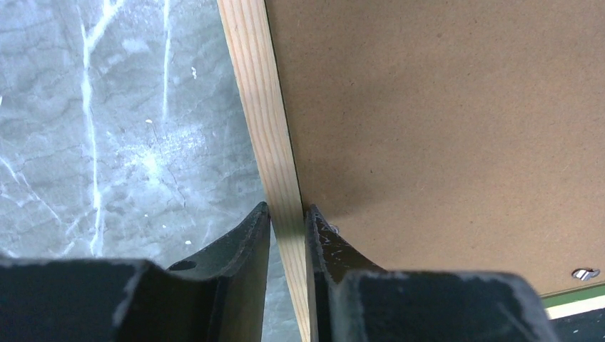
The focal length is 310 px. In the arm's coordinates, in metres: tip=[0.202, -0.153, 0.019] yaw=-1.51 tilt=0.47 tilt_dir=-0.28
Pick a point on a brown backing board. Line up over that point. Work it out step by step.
Brown backing board: pixel (444, 92)
Spot straight below the gripper: (289, 208)
Offset right in the picture ≈ 0.070 m
Offset up in the picture ≈ 0.055 m
Picture right, in the arm's axes = (cos(yaw), sin(yaw)) = (cos(-1.51), sin(-1.51)) = (0.061, -0.998)
Picture up, in the arm's axes = (-sin(yaw), cos(yaw)) = (0.998, 0.061)
Move = offset right × picture right + offset up × picture up = 0.070 × (0.061, -0.998) + 0.055 × (0.998, 0.061) = (0.059, -0.067) m
Target = tip + move = (0.202, -0.153) + (0.059, -0.067) = (0.261, -0.220) m
Distance to move = √(0.059² + (-0.067)²) = 0.089 m
Lined up to begin with (within 0.02 m)? 0.089 ≥ 0.02, so no
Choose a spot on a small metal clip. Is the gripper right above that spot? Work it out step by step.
Small metal clip: pixel (585, 274)
Spot straight below the gripper: (289, 208)
Offset right in the picture ≈ 0.210 m
Offset up in the picture ≈ -0.076 m
Picture right, in the arm's axes = (cos(yaw), sin(yaw)) = (cos(-1.51), sin(-1.51)) = (0.061, -0.998)
Picture up, in the arm's axes = (-sin(yaw), cos(yaw)) = (0.998, 0.061)
Move = offset right × picture right + offset up × picture up = 0.210 × (0.061, -0.998) + (-0.076) × (0.998, 0.061) = (-0.063, -0.214) m
Target = tip + move = (0.202, -0.153) + (-0.063, -0.214) = (0.139, -0.367) m
Distance to move = √((-0.063)² + (-0.214)²) = 0.223 m
Lined up (within 0.02 m)? 0.223 ≥ 0.02, so no
